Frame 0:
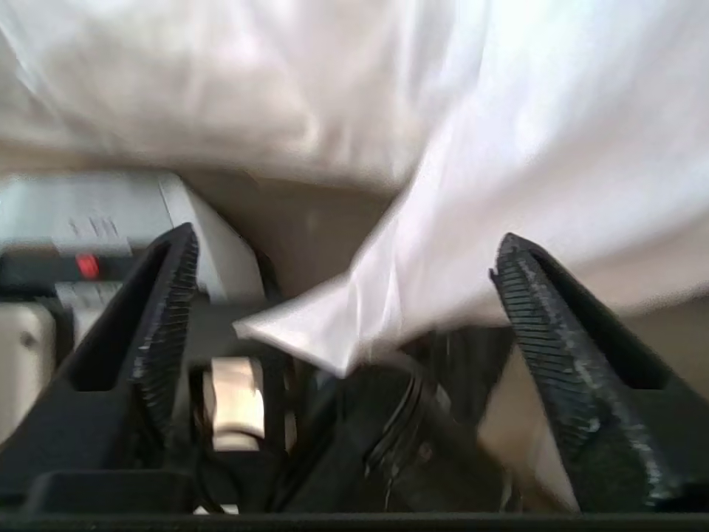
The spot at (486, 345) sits 86cm from the camera.
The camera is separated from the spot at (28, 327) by 31cm.
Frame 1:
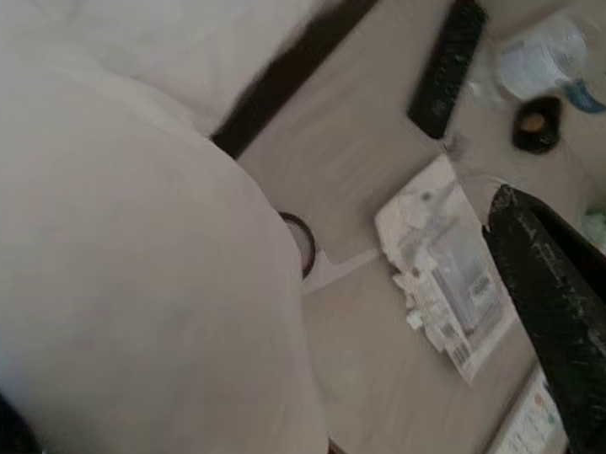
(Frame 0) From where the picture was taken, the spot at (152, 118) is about 36cm away.
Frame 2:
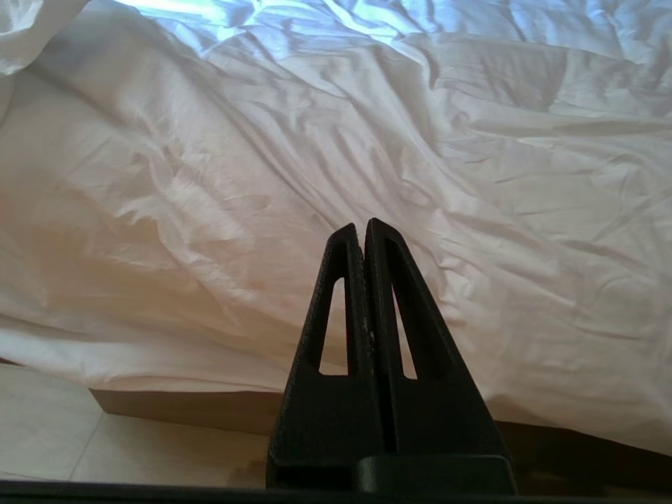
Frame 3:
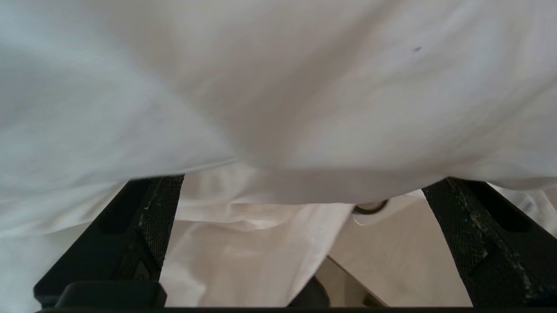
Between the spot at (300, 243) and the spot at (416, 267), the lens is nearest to the spot at (300, 243).
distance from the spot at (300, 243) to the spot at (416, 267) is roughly 15cm
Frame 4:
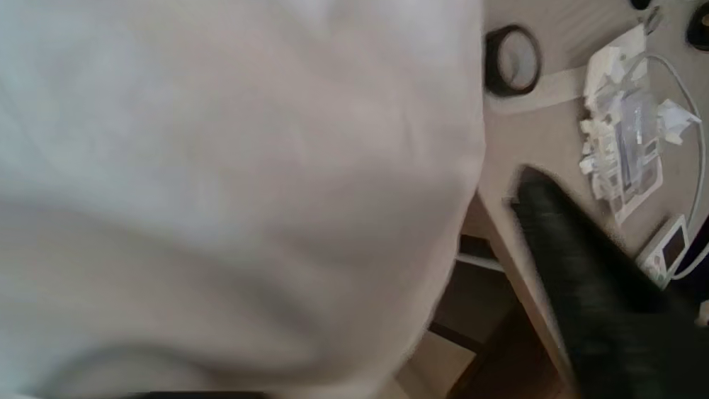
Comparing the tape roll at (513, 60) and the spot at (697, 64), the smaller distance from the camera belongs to the tape roll at (513, 60).
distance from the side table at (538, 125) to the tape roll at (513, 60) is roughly 7cm
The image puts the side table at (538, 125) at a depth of 39cm.
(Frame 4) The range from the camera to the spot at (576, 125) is 43cm.
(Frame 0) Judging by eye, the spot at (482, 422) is 89cm from the camera.
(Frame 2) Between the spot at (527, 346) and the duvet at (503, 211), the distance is 12cm.
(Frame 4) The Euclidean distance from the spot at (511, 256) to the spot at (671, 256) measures 27cm.
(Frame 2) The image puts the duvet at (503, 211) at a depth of 41cm.
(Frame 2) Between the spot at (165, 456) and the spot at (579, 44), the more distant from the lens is the spot at (165, 456).
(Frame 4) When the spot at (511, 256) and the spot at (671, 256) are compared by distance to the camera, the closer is the spot at (511, 256).
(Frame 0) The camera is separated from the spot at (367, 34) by 29cm.
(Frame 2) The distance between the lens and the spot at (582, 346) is 38cm.
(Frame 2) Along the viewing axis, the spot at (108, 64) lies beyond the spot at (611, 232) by 7cm.
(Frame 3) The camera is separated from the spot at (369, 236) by 31cm.
